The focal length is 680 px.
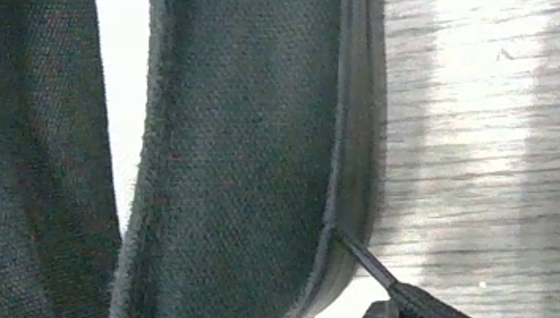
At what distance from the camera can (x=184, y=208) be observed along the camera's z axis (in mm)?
117

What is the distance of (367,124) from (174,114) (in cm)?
4.7

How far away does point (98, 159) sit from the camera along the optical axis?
15.2 cm

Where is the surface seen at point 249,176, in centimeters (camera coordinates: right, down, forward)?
(-0.5, 0.3, 12.3)

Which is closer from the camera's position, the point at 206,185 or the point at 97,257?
the point at 206,185

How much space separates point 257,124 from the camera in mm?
123

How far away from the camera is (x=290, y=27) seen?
12.5 centimetres

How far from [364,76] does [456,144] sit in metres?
0.027

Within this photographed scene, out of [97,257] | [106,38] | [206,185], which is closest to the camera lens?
[206,185]

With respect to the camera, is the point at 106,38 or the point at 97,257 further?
the point at 106,38

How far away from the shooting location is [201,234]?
119 mm

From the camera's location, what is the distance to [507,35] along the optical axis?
0.145 m

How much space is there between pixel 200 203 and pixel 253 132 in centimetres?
1.6

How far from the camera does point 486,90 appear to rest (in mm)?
148

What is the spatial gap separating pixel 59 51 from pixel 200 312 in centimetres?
5.8

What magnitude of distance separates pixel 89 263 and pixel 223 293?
1.28 inches

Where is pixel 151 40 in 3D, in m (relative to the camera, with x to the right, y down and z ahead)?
(-0.019, -0.018, 0.116)

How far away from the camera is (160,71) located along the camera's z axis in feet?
0.379

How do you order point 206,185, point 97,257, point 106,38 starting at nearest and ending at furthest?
point 206,185
point 97,257
point 106,38

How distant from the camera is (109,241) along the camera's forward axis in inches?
5.92

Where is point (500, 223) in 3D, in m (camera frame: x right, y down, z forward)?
(0.050, 0.014, 0.149)

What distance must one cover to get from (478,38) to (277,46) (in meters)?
0.050
